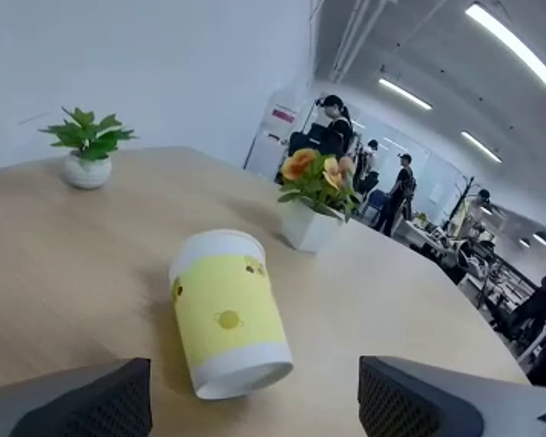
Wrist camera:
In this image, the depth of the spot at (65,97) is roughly 31.1cm.
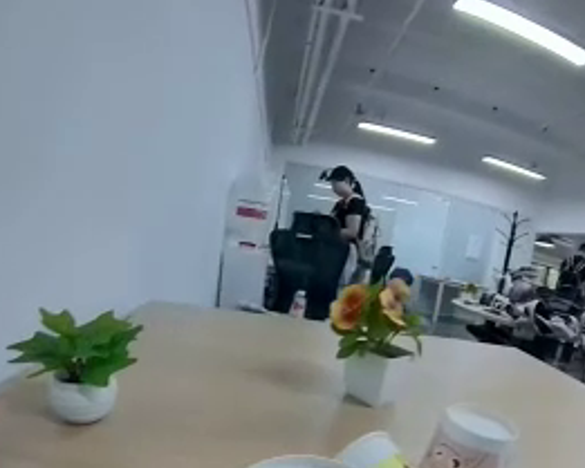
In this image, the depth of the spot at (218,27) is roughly 138.9cm.
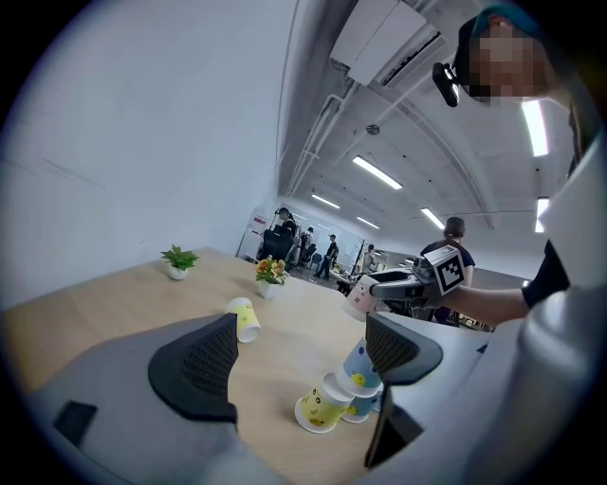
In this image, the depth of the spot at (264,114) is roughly 90.4cm.
